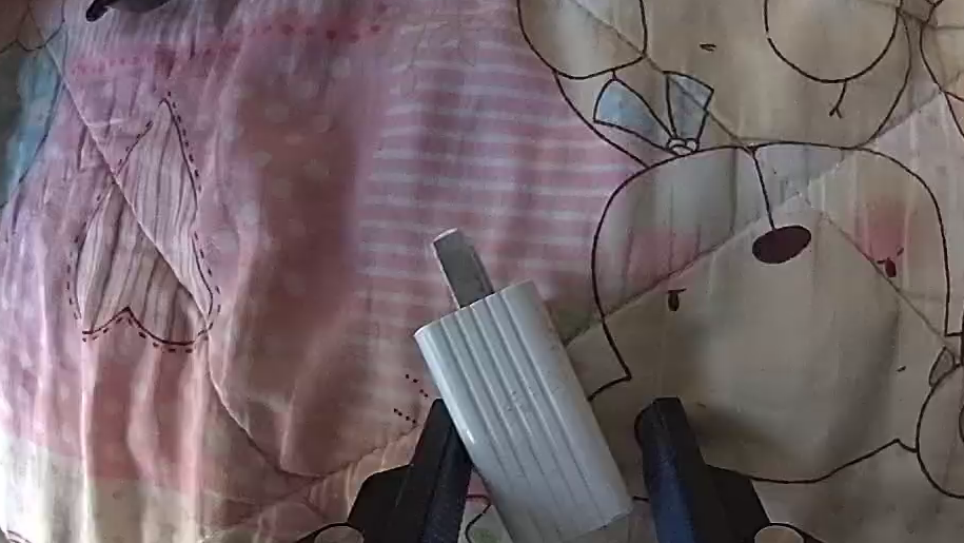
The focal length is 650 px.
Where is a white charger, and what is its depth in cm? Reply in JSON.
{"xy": [520, 423], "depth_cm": 10.7}
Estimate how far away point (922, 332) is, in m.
0.118
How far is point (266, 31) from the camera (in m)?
0.151
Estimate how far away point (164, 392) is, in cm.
14.0
